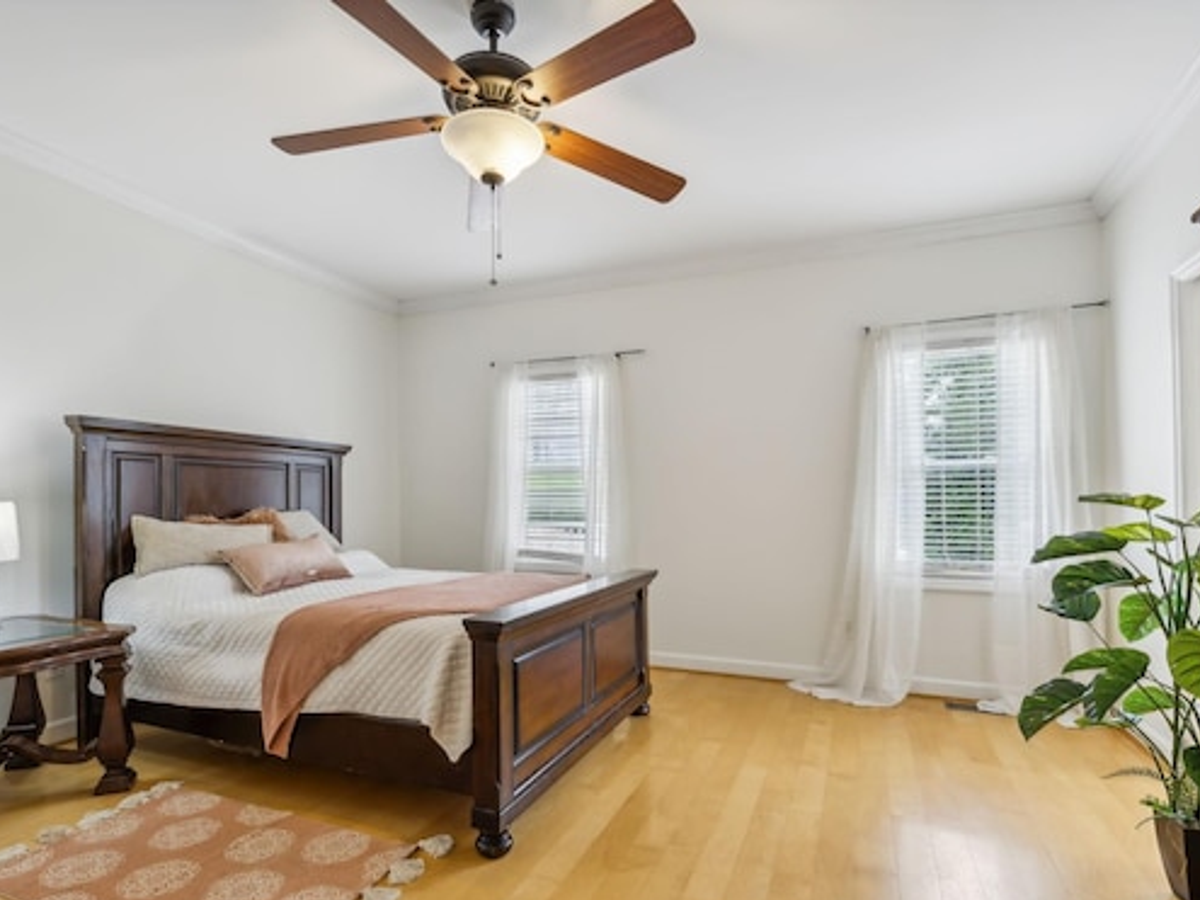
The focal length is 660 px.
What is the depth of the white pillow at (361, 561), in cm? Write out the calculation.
Edges: (339, 552), (391, 568)
Actual size ≈ 32.6 cm
Size in pixels = √((391 - 339)² + (568 - 552)²) = 54 px
Distance = focal length · actual size / size in pixels = 660 · 32.6 / 54 = 398.4 cm
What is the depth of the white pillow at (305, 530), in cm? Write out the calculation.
Edges: (277, 511), (340, 548)
Actual size ≈ 42.8 cm
Size in pixels = √((340 - 277)² + (548 - 511)²) = 73 px
Distance = focal length · actual size / size in pixels = 660 · 42.8 / 73 = 387.0 cm
